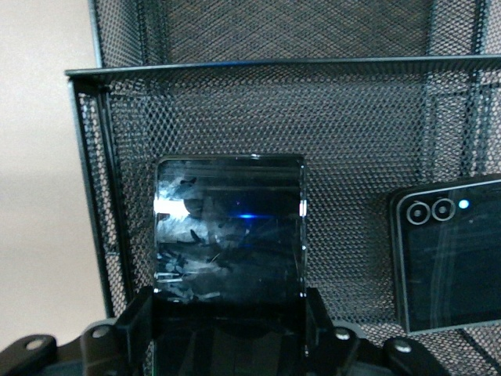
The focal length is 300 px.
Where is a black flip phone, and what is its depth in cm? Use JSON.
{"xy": [453, 253], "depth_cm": 16.0}
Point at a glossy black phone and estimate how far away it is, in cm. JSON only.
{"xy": [230, 238], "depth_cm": 14.7}
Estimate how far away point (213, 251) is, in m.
0.147
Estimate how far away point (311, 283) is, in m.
0.302
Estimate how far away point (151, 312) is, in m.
0.140
